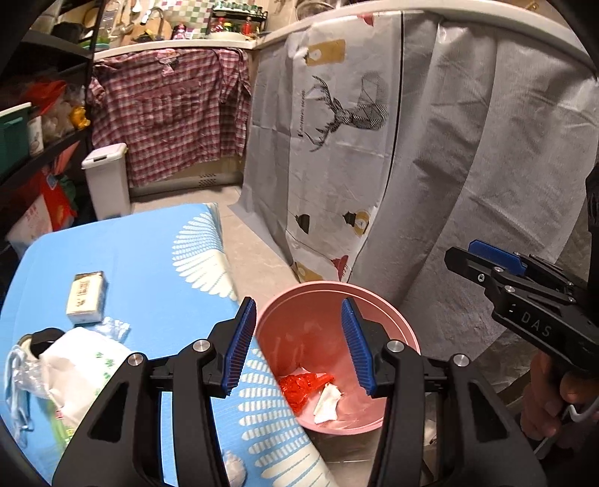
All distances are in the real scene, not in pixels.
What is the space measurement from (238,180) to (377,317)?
1167 mm

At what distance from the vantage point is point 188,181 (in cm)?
114.4

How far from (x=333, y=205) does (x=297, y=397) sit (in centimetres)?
44.1

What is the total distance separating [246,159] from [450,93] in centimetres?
97.0

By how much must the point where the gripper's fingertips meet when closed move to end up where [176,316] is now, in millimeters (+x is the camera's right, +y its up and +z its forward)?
(-149, -54, 111)

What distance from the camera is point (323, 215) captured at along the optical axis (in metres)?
0.573

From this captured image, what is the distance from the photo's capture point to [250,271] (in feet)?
2.546

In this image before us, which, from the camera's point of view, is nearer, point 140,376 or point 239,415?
point 140,376

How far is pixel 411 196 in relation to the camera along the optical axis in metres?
0.317

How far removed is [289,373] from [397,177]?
1.563 feet

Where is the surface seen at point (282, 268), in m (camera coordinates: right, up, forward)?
(-0.063, -0.086, 0.809)

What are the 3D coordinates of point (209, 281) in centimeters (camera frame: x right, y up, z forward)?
(-12.3, -5.1, 29.6)

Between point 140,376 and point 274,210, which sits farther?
point 274,210

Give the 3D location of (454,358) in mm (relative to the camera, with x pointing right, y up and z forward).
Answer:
(57, -42, 63)

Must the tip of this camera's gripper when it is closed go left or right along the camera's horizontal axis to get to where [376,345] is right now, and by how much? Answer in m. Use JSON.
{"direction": "right", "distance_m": 0.030}

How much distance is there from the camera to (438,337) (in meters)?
0.331

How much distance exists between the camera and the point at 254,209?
103.2 centimetres

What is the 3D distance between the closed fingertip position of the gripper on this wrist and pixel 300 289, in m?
0.240

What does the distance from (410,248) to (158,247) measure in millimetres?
414

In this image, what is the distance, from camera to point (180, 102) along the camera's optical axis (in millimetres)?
820

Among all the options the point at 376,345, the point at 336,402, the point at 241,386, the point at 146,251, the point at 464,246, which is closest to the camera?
the point at 376,345

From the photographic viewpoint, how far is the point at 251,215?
102.9 cm

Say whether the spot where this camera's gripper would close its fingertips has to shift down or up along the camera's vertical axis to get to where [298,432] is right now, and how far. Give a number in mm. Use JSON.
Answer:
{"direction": "down", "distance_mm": 139}

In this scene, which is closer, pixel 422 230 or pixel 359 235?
pixel 422 230

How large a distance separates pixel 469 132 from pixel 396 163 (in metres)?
0.152

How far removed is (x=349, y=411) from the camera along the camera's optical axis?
0.382 meters

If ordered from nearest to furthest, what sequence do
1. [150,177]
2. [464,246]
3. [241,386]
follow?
[241,386] < [464,246] < [150,177]
